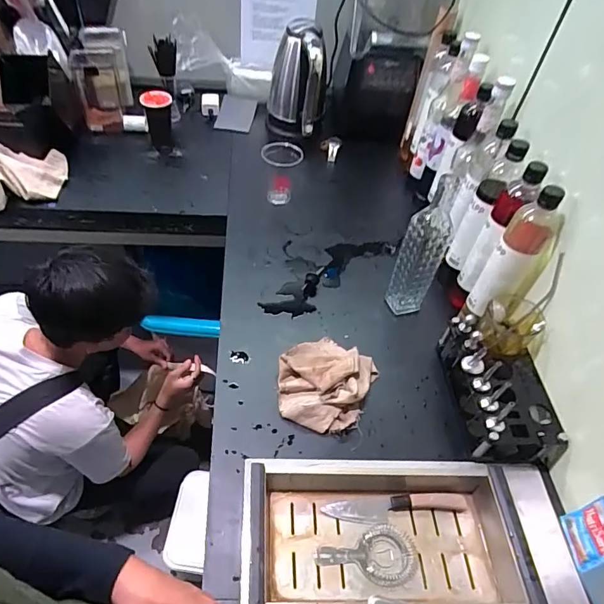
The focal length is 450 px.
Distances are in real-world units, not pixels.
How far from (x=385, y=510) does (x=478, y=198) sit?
575mm

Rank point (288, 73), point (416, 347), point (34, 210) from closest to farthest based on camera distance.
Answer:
point (416, 347) → point (34, 210) → point (288, 73)

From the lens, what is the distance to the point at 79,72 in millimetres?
1106

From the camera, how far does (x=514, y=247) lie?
75.7 cm

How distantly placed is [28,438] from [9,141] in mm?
761

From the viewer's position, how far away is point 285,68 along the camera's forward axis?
1.326m

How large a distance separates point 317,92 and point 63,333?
872mm

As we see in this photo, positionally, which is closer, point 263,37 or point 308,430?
point 308,430

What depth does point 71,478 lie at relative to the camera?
1.034m

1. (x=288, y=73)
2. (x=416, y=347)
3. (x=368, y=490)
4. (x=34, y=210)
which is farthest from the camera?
(x=288, y=73)

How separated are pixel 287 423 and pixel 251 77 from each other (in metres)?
1.057

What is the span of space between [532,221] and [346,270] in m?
0.352

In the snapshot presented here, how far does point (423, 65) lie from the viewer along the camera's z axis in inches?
50.30

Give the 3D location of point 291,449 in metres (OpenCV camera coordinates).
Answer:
(-0.018, 0.236, 0.661)

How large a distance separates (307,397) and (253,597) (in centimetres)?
31.1

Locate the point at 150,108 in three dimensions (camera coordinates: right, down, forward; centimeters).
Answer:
(-37.3, -44.6, 115.9)

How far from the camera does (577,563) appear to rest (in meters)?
0.576

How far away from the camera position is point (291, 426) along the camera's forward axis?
69.0cm

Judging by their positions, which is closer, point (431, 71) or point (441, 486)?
point (441, 486)

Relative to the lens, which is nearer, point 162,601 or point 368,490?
point 162,601

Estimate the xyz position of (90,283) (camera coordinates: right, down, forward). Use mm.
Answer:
(-391, -24, 810)

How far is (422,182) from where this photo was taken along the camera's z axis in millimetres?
1185

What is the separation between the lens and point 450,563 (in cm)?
60.0
